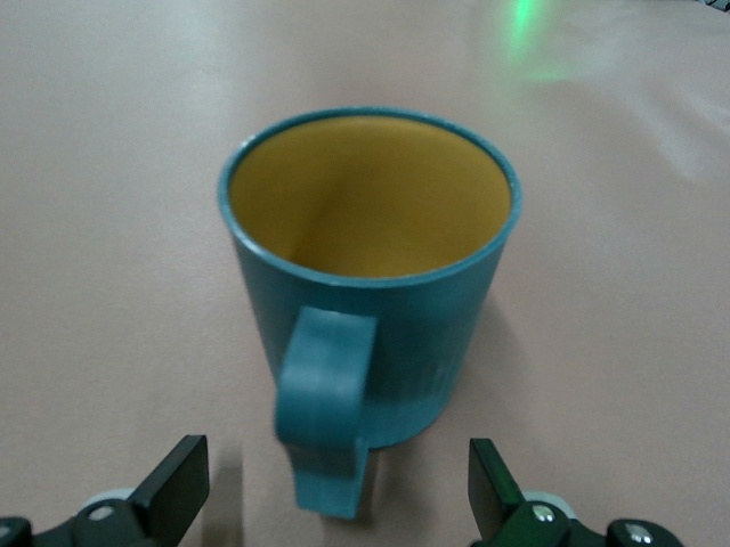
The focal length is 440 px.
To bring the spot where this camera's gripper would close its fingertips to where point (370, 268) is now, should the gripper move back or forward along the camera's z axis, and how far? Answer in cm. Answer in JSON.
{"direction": "forward", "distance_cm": 2.3}

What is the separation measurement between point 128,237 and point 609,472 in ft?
0.83

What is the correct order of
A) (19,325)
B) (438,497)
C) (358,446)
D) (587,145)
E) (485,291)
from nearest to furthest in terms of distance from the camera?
(358,446), (485,291), (438,497), (19,325), (587,145)

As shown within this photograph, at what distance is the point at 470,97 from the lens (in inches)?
14.85

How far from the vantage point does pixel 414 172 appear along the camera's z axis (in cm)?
15.3

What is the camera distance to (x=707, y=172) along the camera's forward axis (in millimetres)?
306

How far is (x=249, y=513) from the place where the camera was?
147 millimetres

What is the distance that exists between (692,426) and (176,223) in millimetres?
265

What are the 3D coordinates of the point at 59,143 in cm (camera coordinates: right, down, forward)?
(-21.5, -9.4, 30.5)

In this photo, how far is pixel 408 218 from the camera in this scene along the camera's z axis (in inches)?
6.55

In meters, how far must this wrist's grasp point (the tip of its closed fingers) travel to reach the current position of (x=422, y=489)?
0.03

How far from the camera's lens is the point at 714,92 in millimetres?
401

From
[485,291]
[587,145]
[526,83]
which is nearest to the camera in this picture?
[485,291]

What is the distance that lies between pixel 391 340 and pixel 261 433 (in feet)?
0.28

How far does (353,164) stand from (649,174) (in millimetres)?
250

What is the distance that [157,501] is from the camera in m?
0.12

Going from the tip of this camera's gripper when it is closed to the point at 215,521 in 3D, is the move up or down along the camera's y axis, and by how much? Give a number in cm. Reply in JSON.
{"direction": "down", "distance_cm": 1.8}

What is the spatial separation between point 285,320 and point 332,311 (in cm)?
1.7

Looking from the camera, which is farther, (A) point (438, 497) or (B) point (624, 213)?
(B) point (624, 213)

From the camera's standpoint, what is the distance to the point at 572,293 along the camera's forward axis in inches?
8.75

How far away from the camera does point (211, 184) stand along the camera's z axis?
277 mm

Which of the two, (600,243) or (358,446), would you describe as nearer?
(358,446)

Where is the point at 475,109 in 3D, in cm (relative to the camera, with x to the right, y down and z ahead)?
(8.7, -13.8, 36.0)

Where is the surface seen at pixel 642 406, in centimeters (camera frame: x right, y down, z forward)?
(11.3, 5.3, 18.0)

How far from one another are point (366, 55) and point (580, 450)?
40.2 cm

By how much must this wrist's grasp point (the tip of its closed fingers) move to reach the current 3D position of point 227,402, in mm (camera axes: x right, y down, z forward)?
(-46, -13, 10)
